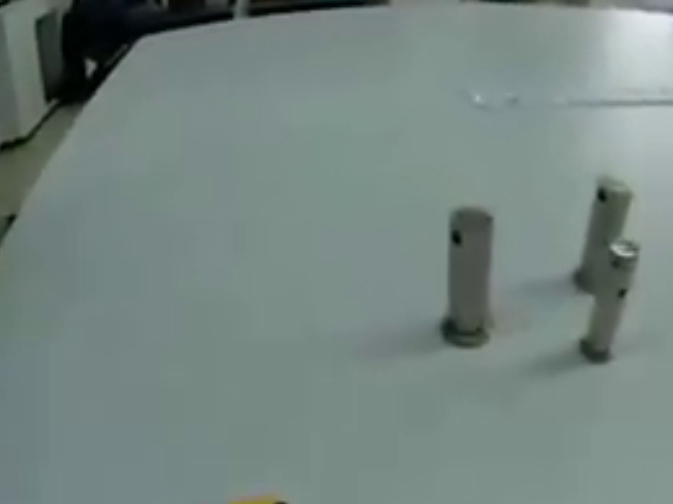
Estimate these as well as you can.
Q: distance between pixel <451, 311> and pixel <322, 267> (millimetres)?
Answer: I get 91 mm.
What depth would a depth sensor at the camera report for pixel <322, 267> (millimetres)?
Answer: 317 mm.
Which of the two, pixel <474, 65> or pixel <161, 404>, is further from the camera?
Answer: Pixel <474, 65> lies farther out.
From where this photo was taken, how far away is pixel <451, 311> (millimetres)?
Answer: About 254 mm.
